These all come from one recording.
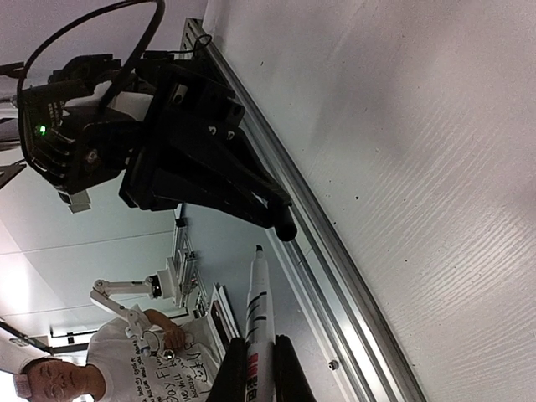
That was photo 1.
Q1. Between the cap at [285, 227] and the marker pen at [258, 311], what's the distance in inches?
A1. roughly 2.3 inches

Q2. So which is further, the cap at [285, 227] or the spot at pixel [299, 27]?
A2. The spot at pixel [299, 27], it's more distant.

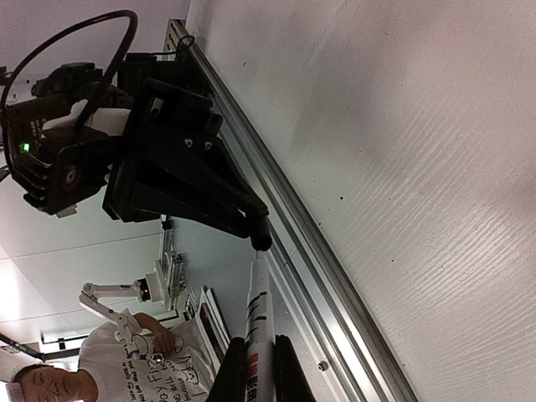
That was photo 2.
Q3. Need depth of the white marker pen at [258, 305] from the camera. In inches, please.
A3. 4.2 inches, roughly.

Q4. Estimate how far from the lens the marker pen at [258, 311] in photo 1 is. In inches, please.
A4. 4.1 inches or so.

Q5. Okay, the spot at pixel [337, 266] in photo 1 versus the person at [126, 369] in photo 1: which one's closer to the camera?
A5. The spot at pixel [337, 266] in photo 1 is nearer the lens.

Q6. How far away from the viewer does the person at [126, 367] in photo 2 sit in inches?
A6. The person at [126, 367] in photo 2 sits about 31.8 inches away.

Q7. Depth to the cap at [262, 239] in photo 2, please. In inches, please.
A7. That's 6.1 inches.

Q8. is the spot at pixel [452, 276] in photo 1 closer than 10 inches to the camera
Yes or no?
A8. Yes.

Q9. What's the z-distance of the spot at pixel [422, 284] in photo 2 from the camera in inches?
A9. Approximately 7.2 inches.

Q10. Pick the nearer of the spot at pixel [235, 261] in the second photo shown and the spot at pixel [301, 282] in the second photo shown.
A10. The spot at pixel [301, 282] in the second photo shown is closer.

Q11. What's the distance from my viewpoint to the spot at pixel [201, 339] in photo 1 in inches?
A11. Approximately 35.3 inches.

